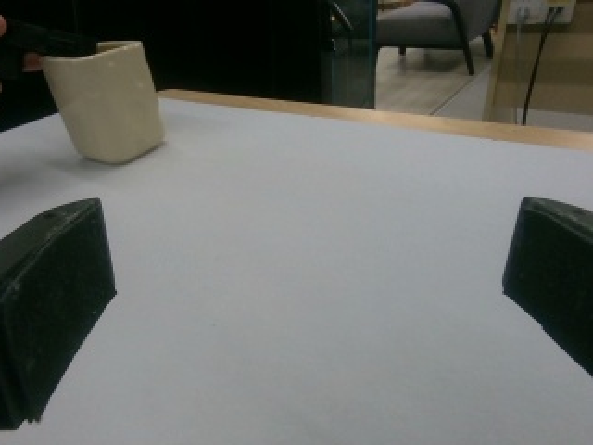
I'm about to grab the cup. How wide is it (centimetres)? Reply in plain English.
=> From the image, the width of the cup is estimated at 9 cm.
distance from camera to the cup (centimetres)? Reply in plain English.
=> The estimated depth of the cup from the camera is 38 cm.
